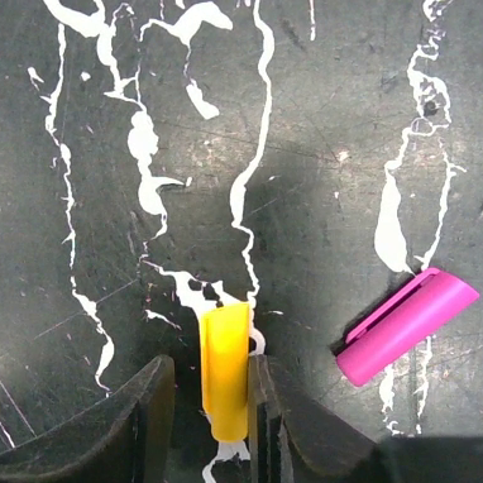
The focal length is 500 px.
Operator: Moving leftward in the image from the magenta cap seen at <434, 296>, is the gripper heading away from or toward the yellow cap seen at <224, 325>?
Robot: Toward
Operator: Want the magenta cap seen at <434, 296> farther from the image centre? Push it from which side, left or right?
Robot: Left
